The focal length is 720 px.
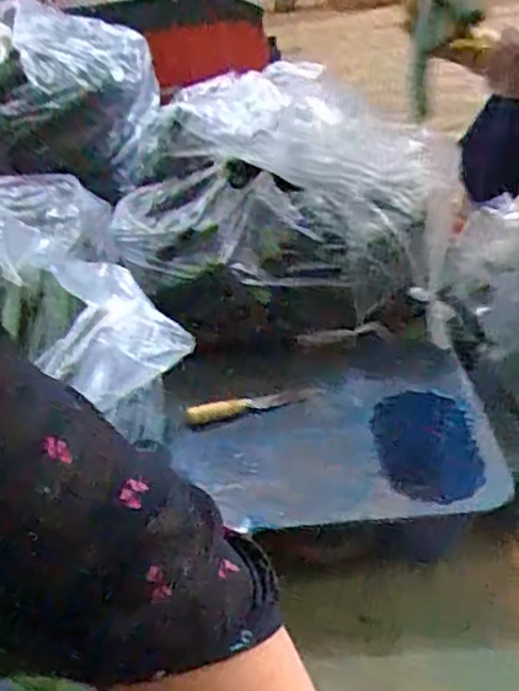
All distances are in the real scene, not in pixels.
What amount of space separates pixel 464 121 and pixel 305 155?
0.585 meters

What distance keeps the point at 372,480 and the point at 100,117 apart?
30.52 inches

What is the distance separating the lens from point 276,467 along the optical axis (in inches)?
34.83

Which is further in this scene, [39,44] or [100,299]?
[39,44]

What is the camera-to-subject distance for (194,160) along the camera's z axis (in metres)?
1.069

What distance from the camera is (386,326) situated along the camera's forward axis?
1.061 meters

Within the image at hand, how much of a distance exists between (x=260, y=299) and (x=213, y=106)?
268 millimetres

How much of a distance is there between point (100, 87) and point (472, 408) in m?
0.795

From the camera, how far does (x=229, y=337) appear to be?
42.96 inches

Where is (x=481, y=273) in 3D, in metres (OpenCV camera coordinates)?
(0.410, -0.130, 1.377)

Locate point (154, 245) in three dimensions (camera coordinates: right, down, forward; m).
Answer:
(-0.153, -0.144, 1.072)

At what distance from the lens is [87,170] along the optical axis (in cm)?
127.7

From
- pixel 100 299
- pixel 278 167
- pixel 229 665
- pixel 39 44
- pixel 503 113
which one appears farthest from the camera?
pixel 503 113

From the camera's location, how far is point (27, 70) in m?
1.241

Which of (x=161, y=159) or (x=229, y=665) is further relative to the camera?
(x=161, y=159)

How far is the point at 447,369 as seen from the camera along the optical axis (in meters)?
1.036

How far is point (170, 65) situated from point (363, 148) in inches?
23.80

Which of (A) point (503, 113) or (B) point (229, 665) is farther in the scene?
(A) point (503, 113)

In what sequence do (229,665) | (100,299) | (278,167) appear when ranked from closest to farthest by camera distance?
(229,665)
(100,299)
(278,167)

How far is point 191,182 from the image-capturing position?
3.626 feet

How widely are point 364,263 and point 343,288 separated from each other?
0.147ft

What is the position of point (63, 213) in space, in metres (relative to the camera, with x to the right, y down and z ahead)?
(-0.314, -0.210, 1.180)

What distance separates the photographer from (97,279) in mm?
906
